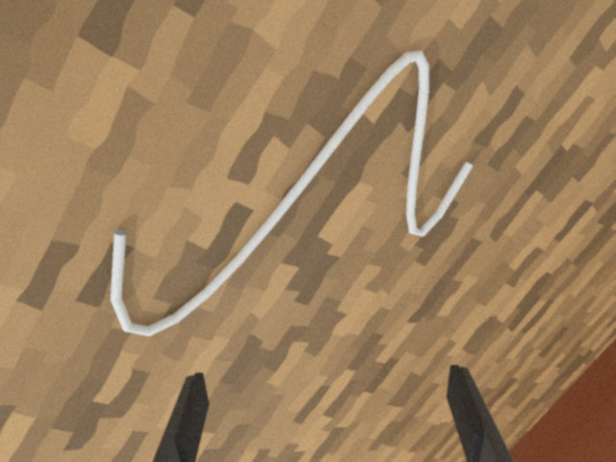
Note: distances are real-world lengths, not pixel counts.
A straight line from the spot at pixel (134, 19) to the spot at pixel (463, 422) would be 6.2 inches long.
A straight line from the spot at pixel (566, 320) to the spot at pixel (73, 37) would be 15.6 inches long.
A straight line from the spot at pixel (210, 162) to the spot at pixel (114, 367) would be 4.4 inches long.
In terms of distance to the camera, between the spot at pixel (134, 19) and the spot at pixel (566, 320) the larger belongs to the spot at pixel (566, 320).
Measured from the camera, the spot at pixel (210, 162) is 7.7 inches away.
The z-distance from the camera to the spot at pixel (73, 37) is 6.1 inches.
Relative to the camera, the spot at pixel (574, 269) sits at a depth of 14.0 inches.
